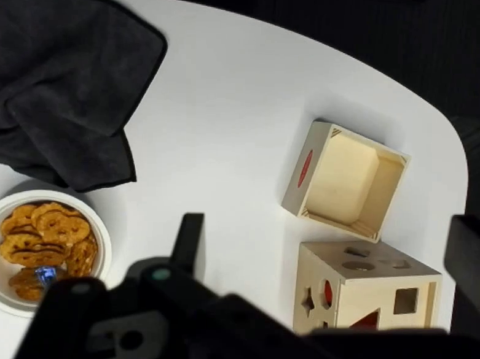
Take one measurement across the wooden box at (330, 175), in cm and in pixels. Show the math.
Actual span ≈ 14.5 cm
Edge pixels: (297, 163), (392, 199)
Span in pixels = √((392 − 297)² + (199 − 163)²) = 102 px
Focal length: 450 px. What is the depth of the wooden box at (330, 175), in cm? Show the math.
Depth = focal length × actual span / span in pixels = 450 × 14.5 / 102 = 64.0 cm
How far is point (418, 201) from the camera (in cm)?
71.0
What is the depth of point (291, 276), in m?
0.67
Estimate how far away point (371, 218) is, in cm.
65.1
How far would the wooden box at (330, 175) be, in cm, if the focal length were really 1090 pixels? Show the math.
Depth = focal length × actual span / span in pixels = 1090 × 14.5 / 102 = 155.0 cm
